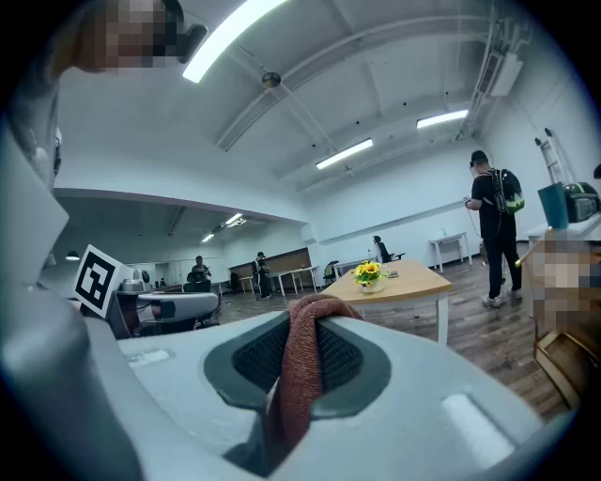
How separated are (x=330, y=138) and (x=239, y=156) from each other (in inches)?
78.17

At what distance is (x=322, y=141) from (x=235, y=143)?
6.038 feet

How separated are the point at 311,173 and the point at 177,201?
3239 millimetres

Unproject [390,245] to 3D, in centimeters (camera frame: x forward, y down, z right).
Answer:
(341.5, 8.8, 231.0)

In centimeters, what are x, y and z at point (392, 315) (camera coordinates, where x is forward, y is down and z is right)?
(162.5, 99.3, 121.4)

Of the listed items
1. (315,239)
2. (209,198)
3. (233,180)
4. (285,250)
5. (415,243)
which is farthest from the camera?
(285,250)

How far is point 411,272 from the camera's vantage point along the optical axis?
88.7 centimetres

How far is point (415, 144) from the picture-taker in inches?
97.03

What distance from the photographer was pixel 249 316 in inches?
119.02

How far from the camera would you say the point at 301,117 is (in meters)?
2.09

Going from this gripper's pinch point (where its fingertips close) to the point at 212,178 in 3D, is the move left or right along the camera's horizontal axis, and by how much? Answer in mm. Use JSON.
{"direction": "left", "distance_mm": 1502}

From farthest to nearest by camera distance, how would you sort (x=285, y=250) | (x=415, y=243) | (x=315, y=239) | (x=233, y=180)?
1. (x=285, y=250)
2. (x=315, y=239)
3. (x=415, y=243)
4. (x=233, y=180)

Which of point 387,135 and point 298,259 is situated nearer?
point 387,135

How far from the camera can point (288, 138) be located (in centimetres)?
256.3

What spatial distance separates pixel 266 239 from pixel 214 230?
2.06m

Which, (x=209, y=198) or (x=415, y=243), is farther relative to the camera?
(x=415, y=243)

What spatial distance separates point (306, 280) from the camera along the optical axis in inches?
184.06

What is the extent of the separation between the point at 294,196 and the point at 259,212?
1575mm

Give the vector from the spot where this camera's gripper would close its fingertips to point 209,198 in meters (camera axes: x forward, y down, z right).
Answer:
(1.832, -0.736, -1.446)

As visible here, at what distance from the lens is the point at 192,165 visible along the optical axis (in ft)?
5.67

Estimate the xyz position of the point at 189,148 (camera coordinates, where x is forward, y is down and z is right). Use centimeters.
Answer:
(168.8, -151.7, -184.3)

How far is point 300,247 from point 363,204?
2466mm

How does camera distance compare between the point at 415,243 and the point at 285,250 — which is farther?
the point at 285,250

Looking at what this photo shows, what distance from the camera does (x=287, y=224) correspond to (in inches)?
200.68

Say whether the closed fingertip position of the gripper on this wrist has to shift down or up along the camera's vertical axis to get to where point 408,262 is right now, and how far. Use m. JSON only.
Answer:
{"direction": "down", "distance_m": 0.158}

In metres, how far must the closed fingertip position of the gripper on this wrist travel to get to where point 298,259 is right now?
4.85

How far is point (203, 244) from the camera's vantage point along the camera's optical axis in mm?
5406
